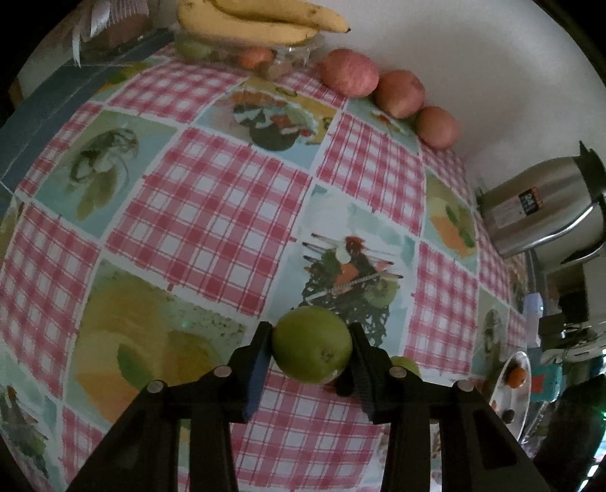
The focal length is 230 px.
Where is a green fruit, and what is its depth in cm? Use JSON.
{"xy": [311, 344], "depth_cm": 9.5}
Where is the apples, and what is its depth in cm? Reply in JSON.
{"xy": [350, 74], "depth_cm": 21.1}
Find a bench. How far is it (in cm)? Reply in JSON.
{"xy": [212, 211], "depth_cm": 15.2}
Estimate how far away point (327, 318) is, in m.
0.103
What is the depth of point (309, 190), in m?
0.185
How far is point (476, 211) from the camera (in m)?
0.301
